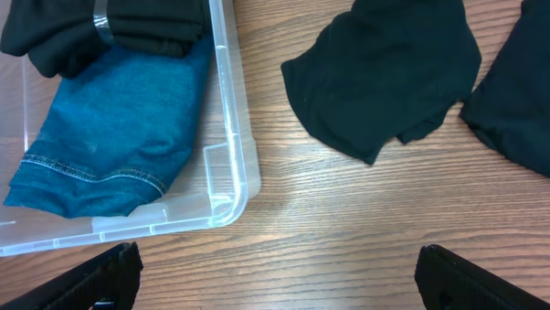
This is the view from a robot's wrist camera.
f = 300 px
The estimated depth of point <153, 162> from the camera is 33.0 centimetres.
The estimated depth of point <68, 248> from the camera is 42.9 centimetres.
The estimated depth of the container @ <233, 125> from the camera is 25.2 centimetres.
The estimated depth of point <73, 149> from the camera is 34.7 centimetres.
